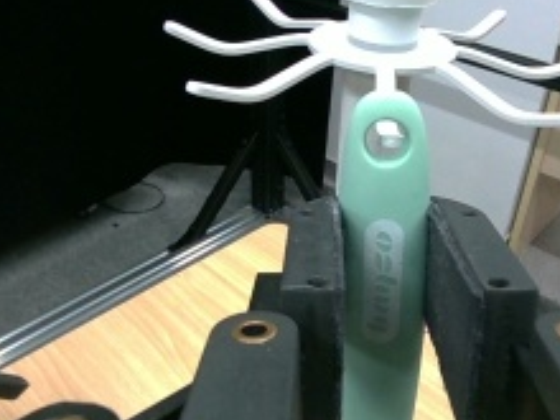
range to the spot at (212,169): 6.7 ft
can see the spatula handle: yes
